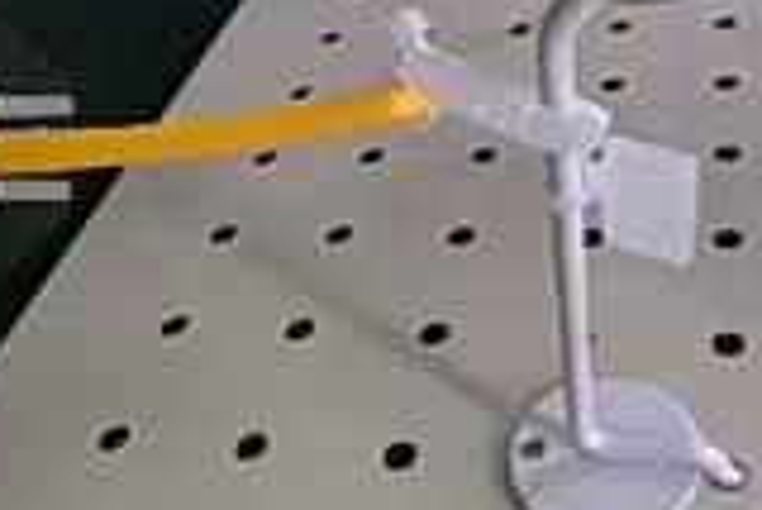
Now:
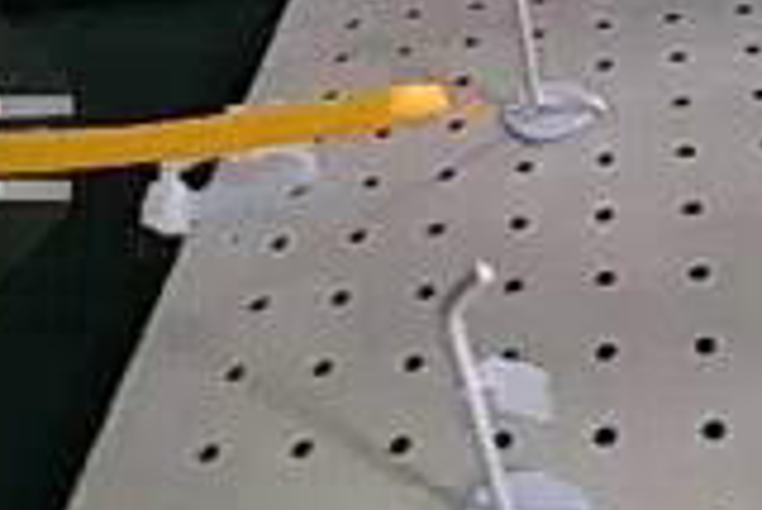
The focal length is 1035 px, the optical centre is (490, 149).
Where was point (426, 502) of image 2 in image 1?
[465, 411]
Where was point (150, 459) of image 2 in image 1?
[96, 327]
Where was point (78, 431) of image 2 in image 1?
[20, 298]
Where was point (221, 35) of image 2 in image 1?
out of view
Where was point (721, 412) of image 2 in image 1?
out of view
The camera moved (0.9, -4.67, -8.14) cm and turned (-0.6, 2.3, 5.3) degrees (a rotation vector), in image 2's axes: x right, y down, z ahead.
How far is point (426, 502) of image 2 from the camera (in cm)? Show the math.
In image 1: (465, 411)
Lens distortion: small
Without the rotation = (465, 411) rotated by (0.6, -2.3, -5.3) degrees = (447, 403)
Parallax in y = 403 - 502 = -99 px
Pixels from centre = 403 - 149 = 254 px
Depth = (focal length * move down - pixels from centre * move ahead) / parallax = (1035 * (-4.67) - 254 * (-8.14)) / (-99) = (-4833.45 - (-2067.56)) / (-99) = -2765.89 / (-99) = 27.9 cm
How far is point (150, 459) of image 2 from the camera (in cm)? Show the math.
In image 1: (96, 327)
Lens distortion: small
Without the rotation = (96, 327) rotated by (0.6, -2.3, -5.3) degrees = (67, 357)
Parallax in y = 357 - 459 = -102 px
Pixels from centre = 357 - 149 = 208 px
Depth = (focal length * move down - pixels from centre * move ahead) / parallax = (1035 * (-4.67) - 208 * (-8.14)) / (-102) = (-4833.45 - (-1693.12)) / (-102) = -3140.33 / (-102) = 30.8 cm
